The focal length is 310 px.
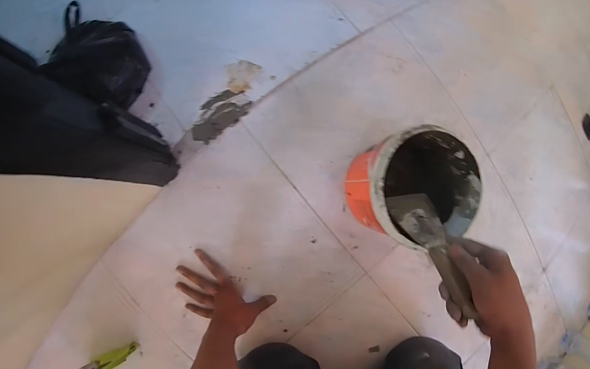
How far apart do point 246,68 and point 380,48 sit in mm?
279

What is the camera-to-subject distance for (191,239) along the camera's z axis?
1.799ft

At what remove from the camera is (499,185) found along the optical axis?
62.0cm

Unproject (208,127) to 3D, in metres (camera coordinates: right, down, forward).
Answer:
(-0.160, -0.106, 0.547)

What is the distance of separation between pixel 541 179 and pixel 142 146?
0.899m

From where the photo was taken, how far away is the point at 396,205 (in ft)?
1.303

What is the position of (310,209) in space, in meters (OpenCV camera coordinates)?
(0.028, 0.047, 0.577)

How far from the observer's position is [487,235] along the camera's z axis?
600 mm

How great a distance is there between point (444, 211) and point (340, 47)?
1.246ft

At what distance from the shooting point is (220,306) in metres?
0.503

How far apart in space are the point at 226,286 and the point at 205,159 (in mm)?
232

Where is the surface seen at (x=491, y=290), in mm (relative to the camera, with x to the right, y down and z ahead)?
(205, 108, 263)

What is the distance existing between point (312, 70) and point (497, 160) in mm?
476

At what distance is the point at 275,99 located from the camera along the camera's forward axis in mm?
572

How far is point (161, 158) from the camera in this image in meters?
0.451

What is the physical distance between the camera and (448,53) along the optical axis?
614mm

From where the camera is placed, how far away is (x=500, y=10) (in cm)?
63.5
